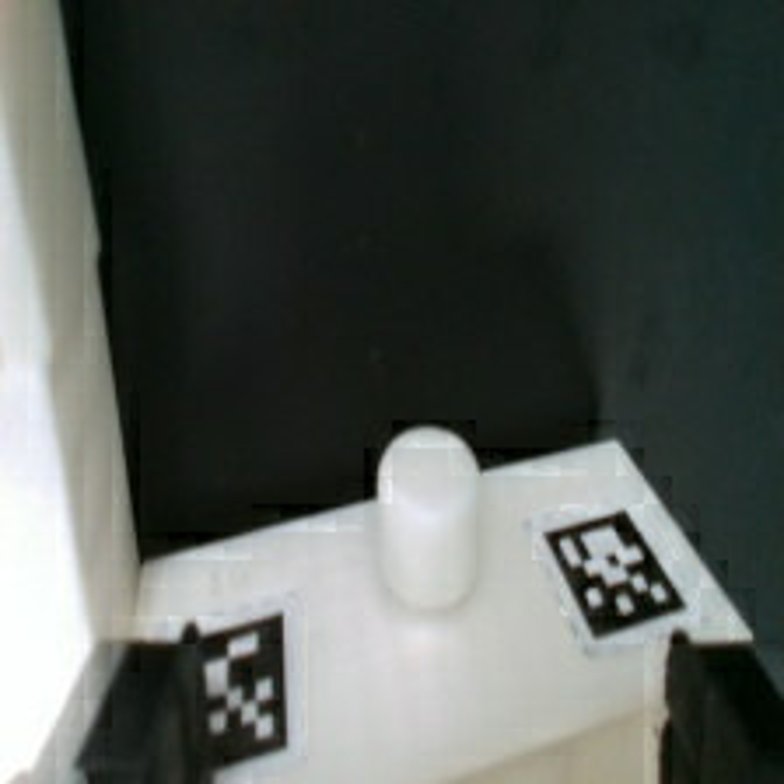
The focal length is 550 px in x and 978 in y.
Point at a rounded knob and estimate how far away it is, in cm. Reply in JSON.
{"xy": [425, 519], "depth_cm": 9.0}
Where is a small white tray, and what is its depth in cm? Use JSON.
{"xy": [474, 649], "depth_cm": 9.3}
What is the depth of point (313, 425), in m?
0.122
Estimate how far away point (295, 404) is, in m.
0.120
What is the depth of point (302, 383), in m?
0.119
